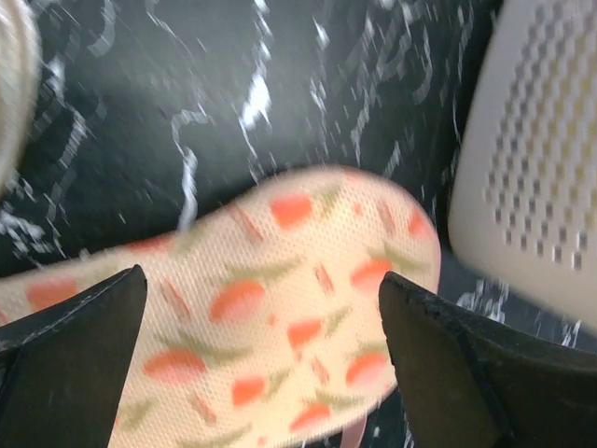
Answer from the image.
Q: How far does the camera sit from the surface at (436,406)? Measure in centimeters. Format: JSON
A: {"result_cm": 9.9}
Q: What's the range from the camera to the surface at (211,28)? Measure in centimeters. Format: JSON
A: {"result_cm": 20.7}
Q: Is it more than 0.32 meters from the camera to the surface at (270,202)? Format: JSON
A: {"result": false}
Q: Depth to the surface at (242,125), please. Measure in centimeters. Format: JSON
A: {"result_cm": 22.6}
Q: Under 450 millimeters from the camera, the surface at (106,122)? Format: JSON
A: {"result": true}
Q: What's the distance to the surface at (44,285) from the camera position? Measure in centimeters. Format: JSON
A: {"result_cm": 16.8}
